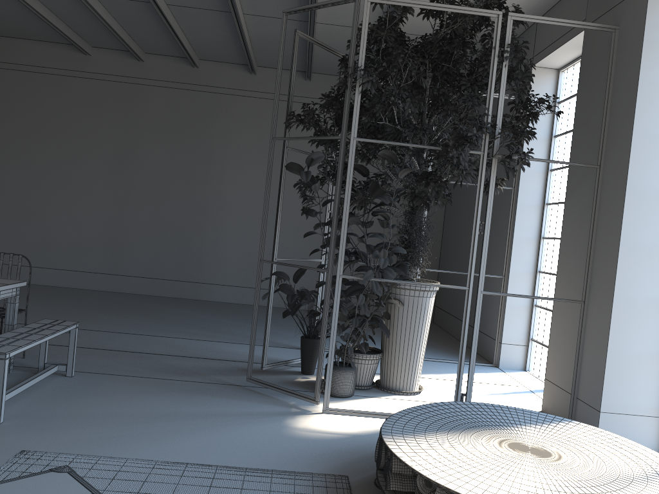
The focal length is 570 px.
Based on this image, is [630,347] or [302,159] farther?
[302,159]

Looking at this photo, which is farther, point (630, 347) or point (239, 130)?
point (239, 130)

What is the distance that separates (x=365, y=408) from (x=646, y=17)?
3.81 m

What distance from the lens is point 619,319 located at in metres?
4.38

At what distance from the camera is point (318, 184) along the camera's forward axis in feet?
15.4

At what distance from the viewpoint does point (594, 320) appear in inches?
181

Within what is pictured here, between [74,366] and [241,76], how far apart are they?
22.2 ft

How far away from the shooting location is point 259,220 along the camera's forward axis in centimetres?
1041

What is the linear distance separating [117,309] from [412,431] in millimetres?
6397

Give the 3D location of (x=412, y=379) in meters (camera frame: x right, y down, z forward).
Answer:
(0.80, 1.28, 5.50)

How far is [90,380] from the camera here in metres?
4.92

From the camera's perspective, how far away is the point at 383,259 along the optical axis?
4.53m

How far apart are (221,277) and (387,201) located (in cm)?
640

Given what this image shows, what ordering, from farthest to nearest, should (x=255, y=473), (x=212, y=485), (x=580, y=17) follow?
1. (x=580, y=17)
2. (x=255, y=473)
3. (x=212, y=485)

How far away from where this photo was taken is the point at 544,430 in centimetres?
361

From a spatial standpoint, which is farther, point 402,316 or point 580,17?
point 580,17

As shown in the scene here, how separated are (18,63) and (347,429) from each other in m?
9.30

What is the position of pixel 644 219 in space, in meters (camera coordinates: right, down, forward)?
(2.41, -0.21, 4.37)

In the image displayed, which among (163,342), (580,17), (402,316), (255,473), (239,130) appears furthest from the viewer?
(239,130)

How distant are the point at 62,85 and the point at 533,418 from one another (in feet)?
31.7

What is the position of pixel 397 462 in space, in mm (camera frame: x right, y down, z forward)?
(363, 1151, 3051)

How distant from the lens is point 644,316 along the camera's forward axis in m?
4.39

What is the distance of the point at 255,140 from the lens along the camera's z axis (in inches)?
408
